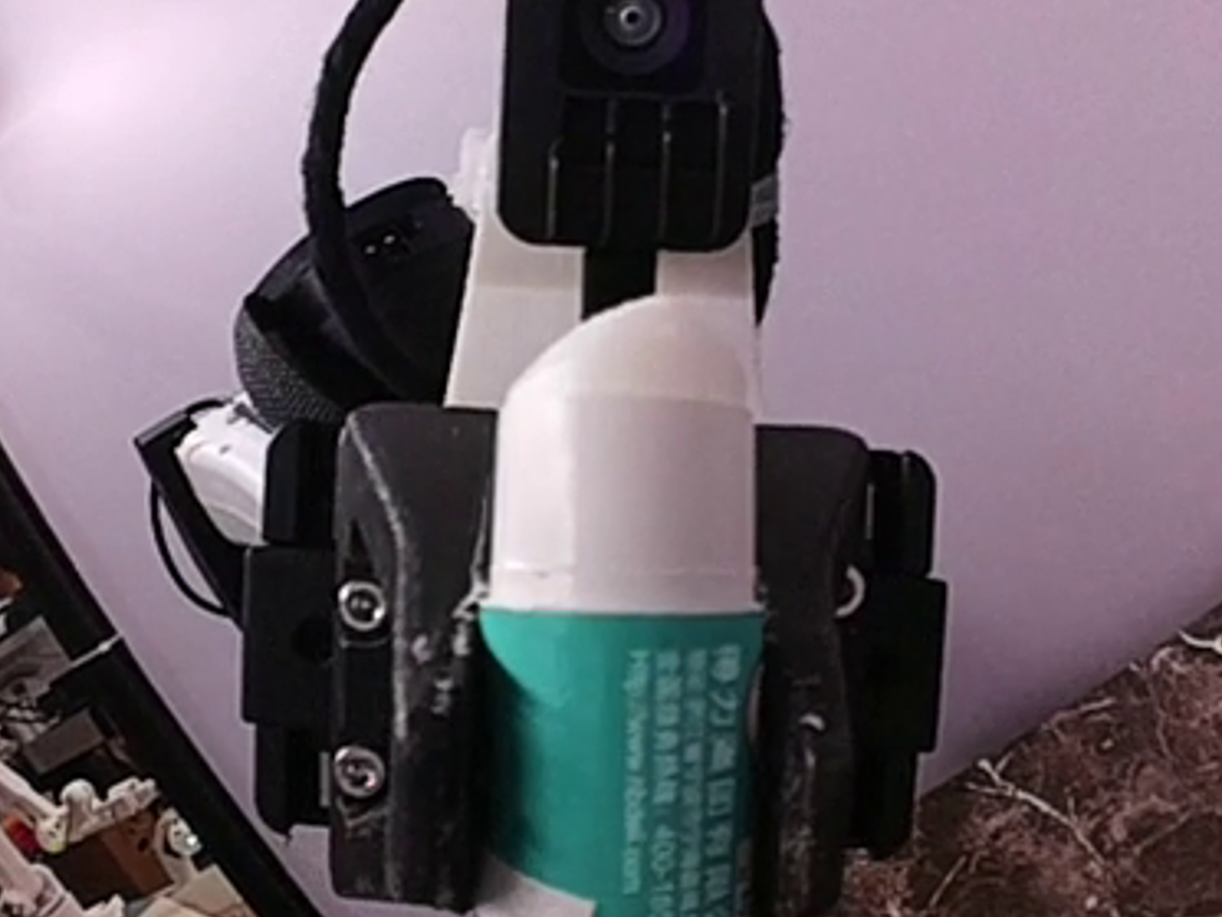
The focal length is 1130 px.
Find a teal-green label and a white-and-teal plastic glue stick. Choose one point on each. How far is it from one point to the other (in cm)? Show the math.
Teal-green label: at (612, 898), depth ≈ 7.7 cm
White-and-teal plastic glue stick: at (619, 599), depth ≈ 7.9 cm
Gap in the image plane ≈ 2.2 cm
Depth gap = 7.9 − 7.7 = 0.2 cm
Straight-line distance = √(gap in the image plane² + depth gap²) = √(2.2² + 0.2²) = 2.2 cm
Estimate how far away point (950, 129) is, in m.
0.685
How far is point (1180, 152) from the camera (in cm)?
68.9
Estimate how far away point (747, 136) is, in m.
0.155
